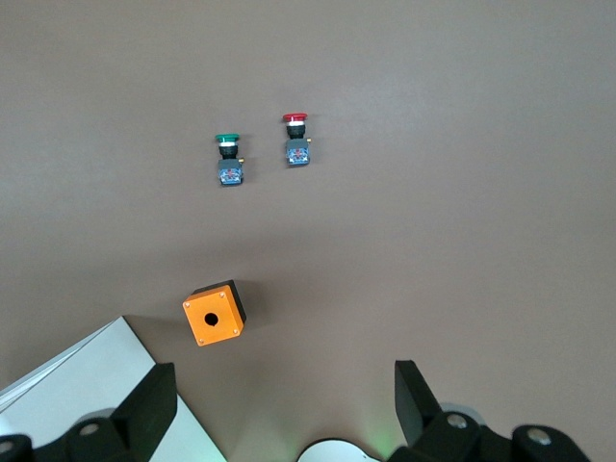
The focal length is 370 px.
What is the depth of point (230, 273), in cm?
64.1
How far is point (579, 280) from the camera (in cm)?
63.6
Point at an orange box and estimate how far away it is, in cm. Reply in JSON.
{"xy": [215, 310], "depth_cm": 58.8}
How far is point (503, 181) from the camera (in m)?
0.61
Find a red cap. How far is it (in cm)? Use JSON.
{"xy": [295, 115], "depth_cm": 57.0}
